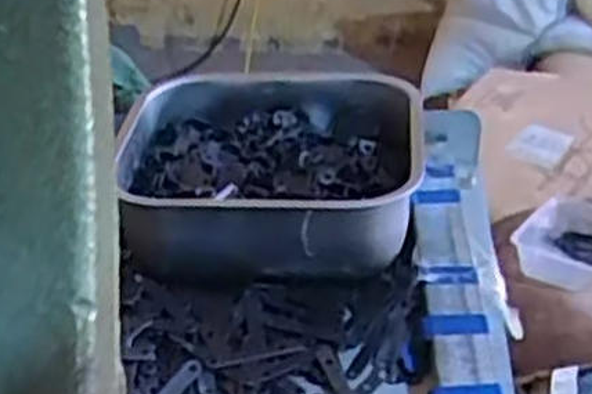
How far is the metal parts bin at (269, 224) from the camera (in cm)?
64.3
